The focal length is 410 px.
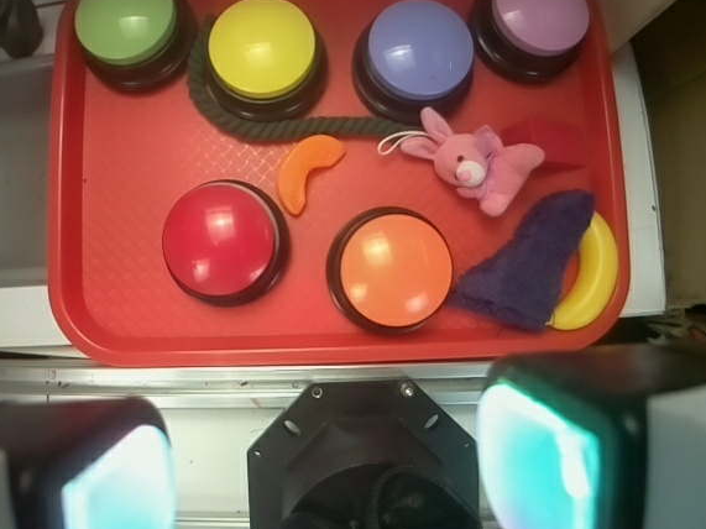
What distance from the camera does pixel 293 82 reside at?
0.860 feet

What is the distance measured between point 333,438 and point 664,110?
34.6 centimetres

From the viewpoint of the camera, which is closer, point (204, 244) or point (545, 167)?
point (204, 244)

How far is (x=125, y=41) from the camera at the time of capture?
257mm

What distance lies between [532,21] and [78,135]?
33.2 centimetres

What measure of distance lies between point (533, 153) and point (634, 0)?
0.138m

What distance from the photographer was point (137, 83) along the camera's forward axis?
0.914ft

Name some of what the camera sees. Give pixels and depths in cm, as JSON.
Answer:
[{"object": "bunny", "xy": [479, 162], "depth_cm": 26.5}]

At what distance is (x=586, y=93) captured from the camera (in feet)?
1.006

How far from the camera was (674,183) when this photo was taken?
303mm

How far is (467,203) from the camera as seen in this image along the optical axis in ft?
0.975

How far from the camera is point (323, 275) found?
288 mm

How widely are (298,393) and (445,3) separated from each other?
310 millimetres

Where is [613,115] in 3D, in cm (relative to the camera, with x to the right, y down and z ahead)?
(18.9, -10.8, 29.4)

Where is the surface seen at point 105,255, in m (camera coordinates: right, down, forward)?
(-0.177, -0.007, 0.279)

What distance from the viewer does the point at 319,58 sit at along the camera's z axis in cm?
27.4

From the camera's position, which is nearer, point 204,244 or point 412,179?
point 204,244
